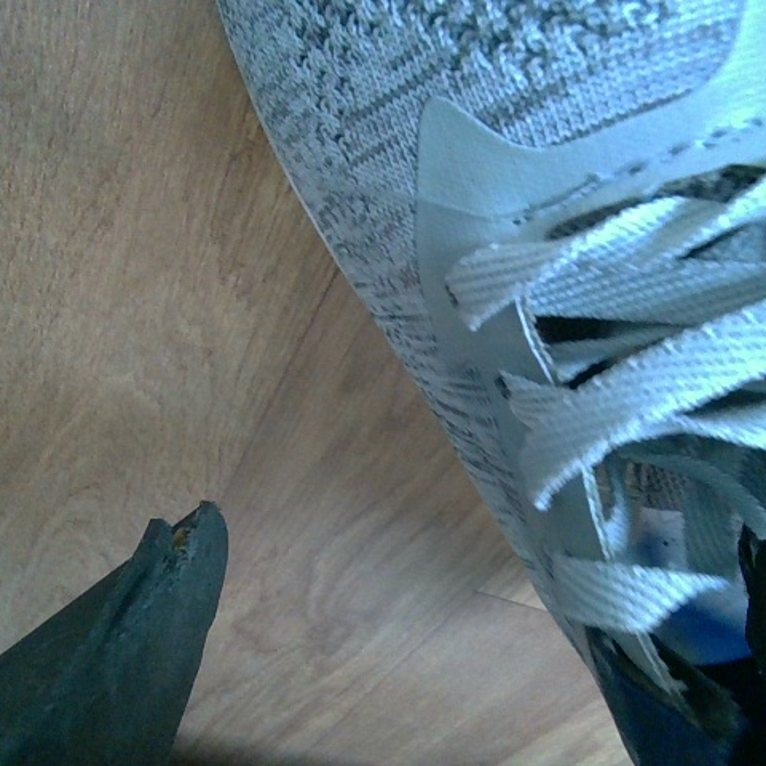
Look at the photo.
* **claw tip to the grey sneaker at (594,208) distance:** 0.053 m.
